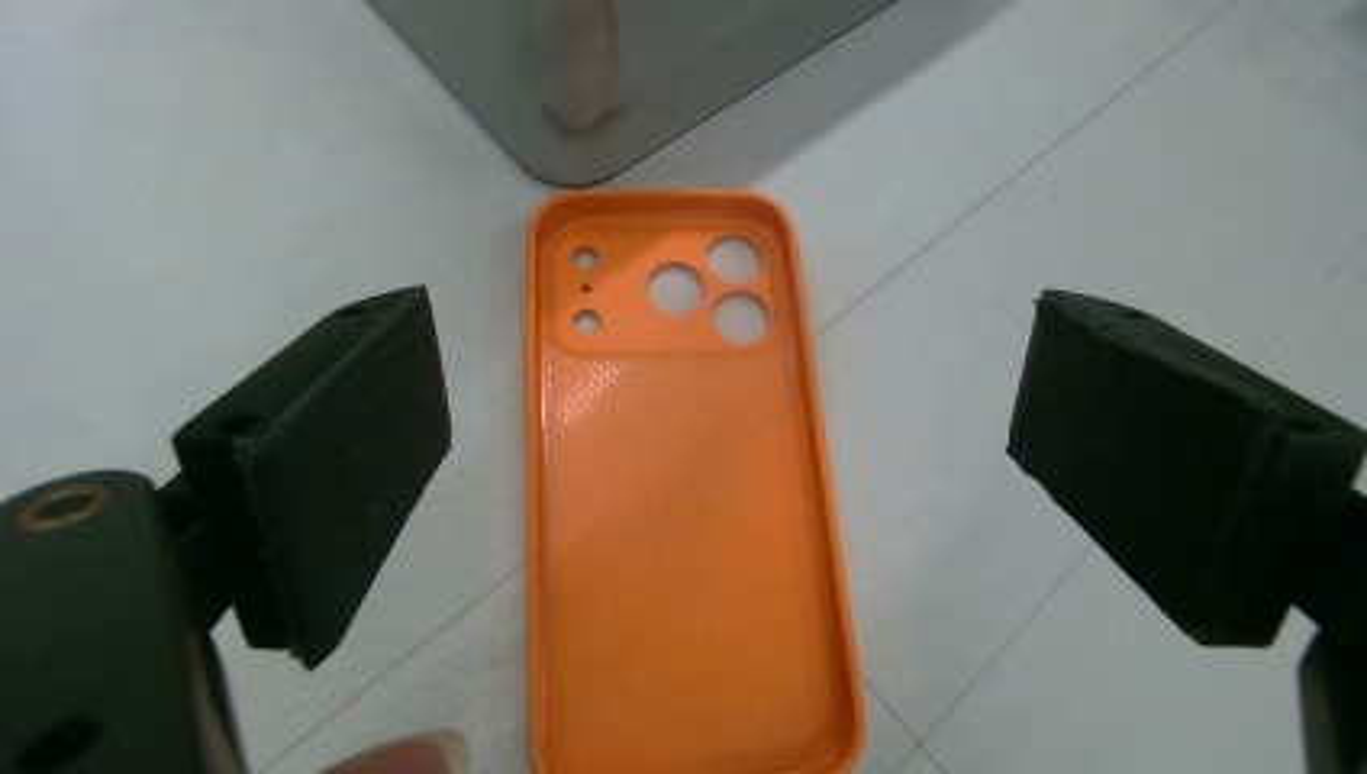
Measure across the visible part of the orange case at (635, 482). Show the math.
Physical span ≈ 7.6 cm
Edges: (530, 484), (830, 480)
Apparent span = √((830 - 530)² + (484 - 480)²) = 300 px
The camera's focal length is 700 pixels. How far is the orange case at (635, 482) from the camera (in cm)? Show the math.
Depth = focal length × physical span / apparent span = 700 × 7.6 / 300 = 17.7 cm
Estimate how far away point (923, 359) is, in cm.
20.2
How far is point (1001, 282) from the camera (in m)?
0.215
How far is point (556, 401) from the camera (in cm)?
18.5
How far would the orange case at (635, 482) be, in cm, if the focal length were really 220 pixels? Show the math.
Depth = focal length × physical span / apparent span = 220 × 7.6 / 300 = 5.6 cm
